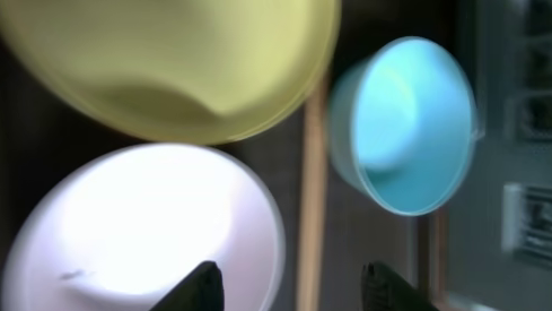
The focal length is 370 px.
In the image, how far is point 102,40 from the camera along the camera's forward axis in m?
0.19

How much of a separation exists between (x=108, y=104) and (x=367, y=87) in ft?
0.59

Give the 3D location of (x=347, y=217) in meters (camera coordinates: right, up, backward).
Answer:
(0.055, -0.048, -0.282)

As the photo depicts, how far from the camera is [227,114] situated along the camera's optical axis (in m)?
0.23

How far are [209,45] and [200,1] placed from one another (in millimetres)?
26

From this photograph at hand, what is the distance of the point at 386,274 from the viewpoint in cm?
8.1

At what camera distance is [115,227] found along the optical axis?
20.2cm

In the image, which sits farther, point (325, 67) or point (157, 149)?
point (325, 67)

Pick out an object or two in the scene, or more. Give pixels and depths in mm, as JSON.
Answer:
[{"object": "chopsticks", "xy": [309, 206], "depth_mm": 264}]

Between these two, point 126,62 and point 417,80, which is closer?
point 126,62

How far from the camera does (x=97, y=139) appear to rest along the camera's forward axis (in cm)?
19.7

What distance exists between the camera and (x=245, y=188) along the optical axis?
20.2 cm

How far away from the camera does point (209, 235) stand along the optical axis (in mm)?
226

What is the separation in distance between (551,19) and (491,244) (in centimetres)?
18.2

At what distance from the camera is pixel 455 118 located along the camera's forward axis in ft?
0.90

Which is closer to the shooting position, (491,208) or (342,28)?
(342,28)

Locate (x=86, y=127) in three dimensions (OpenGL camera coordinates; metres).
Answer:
(-0.098, 0.015, -0.194)

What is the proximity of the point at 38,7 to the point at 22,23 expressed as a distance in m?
0.01
